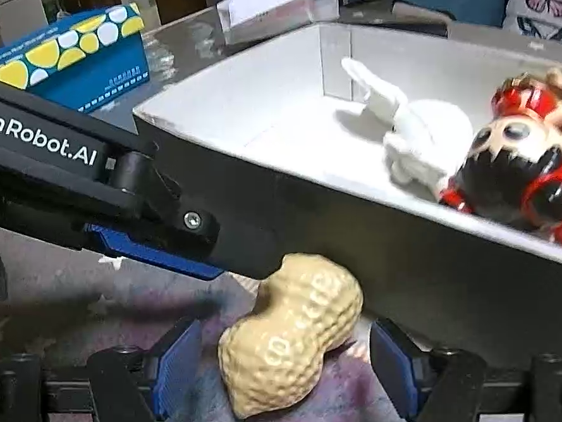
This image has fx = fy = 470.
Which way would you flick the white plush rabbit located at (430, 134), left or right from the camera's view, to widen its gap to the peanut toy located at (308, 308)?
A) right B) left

A

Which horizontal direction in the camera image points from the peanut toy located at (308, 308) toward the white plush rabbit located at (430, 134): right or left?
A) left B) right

B

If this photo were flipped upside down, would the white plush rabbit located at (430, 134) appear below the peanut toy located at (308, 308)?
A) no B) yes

B

